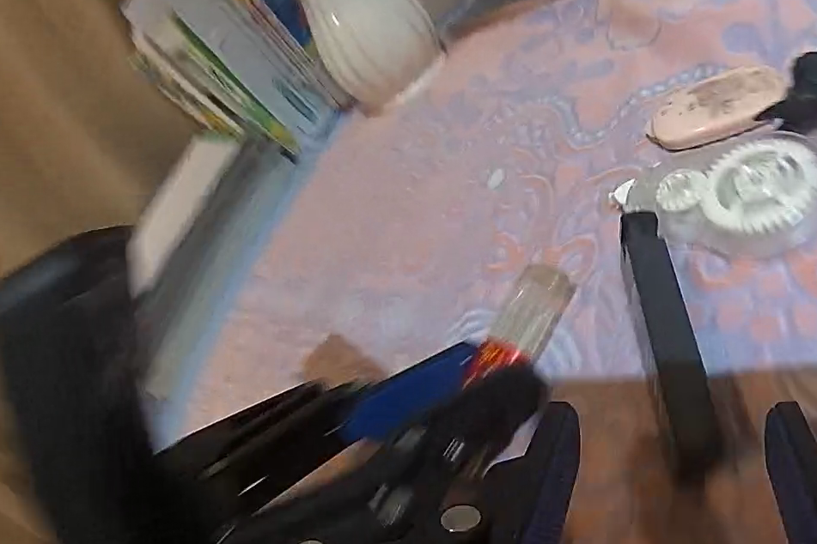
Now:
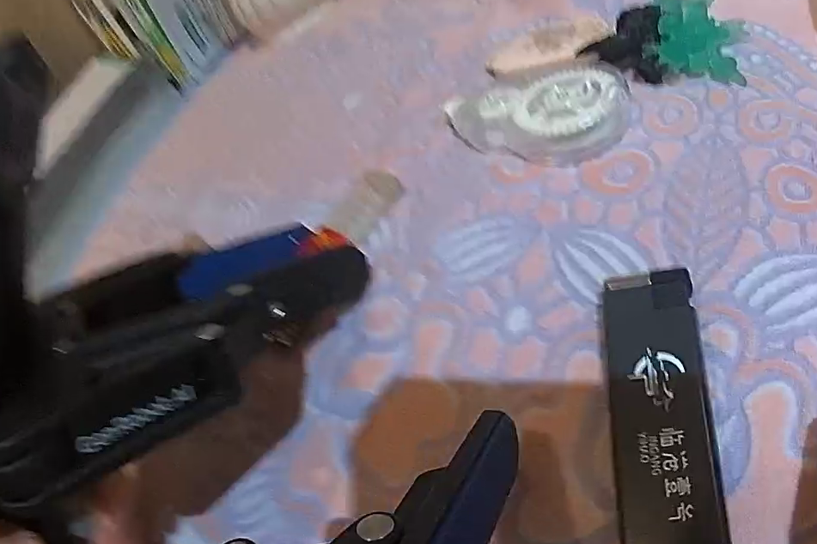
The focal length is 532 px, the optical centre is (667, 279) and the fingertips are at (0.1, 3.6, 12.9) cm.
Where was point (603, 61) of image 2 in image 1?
[788, 126]
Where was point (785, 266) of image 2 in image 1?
out of view
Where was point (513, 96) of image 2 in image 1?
[696, 181]
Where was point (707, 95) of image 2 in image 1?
out of view
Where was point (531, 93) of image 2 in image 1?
[717, 176]
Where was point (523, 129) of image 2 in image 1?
[720, 226]
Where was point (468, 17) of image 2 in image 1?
[607, 69]
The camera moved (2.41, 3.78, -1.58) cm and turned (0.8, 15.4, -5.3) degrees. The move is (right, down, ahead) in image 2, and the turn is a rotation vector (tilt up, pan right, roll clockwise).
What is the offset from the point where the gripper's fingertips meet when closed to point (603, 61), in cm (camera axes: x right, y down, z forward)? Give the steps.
Same point in image 1: (788, 126)
Lens distortion: too large to triangulate
Depth by eye ≈ 20.1 cm
Right of the camera ≈ -2.6 cm
Down from the camera ≈ -8.9 cm
Offset = (right, down, depth) - fingertips = (-2.6, -8.9, 20.1) - (0.1, 3.6, 12.9) = (-2.7, -12.5, 7.2) cm
Between the fingers? no
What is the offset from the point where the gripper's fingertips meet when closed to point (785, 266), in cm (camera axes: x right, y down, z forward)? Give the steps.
Same point in image 1: out of view, so can't triangulate
Depth by eye ≈ 14.9 cm
Right of the camera = (x - centre x) × depth / focal length = (785 - 667) × 14.9 / 532 = 3.3 cm
Down from the camera = (y - centre y) × depth / focal length = (266 - 279) × 14.9 / 532 = -0.4 cm
Offset = (right, down, depth) - fingertips = (3.3, -0.4, 14.9) - (0.1, 3.6, 12.9) = (3.2, -4.0, 2.0) cm
Between the fingers? no
